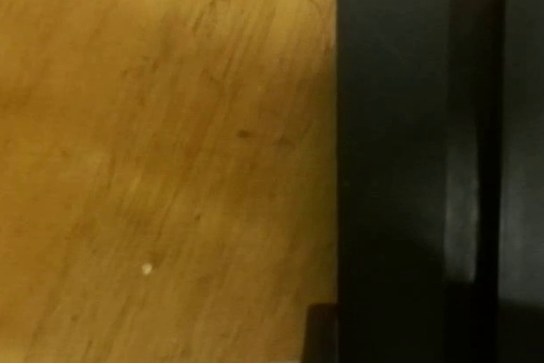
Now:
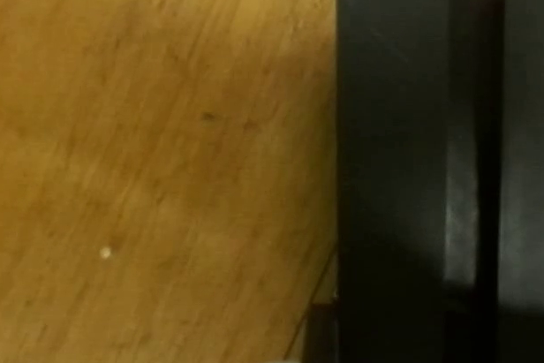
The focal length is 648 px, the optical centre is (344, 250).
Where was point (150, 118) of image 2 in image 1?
[187, 138]
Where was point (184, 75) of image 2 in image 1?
[219, 94]
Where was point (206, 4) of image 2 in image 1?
[239, 25]
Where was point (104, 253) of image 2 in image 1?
[145, 269]
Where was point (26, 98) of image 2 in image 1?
[69, 121]
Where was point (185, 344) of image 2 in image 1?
[224, 357]
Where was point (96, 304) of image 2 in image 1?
[139, 319]
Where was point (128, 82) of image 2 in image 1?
[165, 103]
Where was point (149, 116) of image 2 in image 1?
[186, 135]
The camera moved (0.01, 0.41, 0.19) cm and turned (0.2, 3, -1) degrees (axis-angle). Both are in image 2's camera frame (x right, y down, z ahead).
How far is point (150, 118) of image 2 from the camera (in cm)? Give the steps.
Match in image 1: (187, 138)
Lens distortion: small
With the camera's turn undone = (187, 138) rotated by (-0.2, -3, 1) degrees = (153, 136)
Shift in y = 136 - 118 = 18 px
Pixels from centre = 136 - 250 = -114 px
Depth = (focal length × move down - pixels from centre × move ahead) / shift = (648 × 0.41 - (-114) × 0.19) / 18 = (265.68 - (-21.66)) / 18 = 287.34 / 18 = 16.0 cm
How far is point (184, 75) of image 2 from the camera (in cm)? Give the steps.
Match in image 1: (219, 94)
Lens distortion: small
With the camera's turn undone = (219, 94) rotated by (-0.2, -3, 1) degrees = (186, 92)
Shift in y = 92 - 75 = 17 px
Pixels from centre = 92 - 250 = -158 px
Depth = (focal length × move down - pixels from centre × move ahead) / shift = (648 × 0.41 - (-158) × 0.19) / 17 = (265.68 - (-30.02)) / 17 = 295.7 / 17 = 17.4 cm
